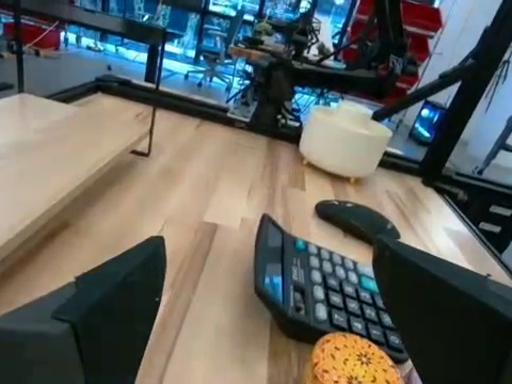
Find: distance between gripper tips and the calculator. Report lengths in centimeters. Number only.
22.1
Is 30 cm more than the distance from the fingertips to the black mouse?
No.
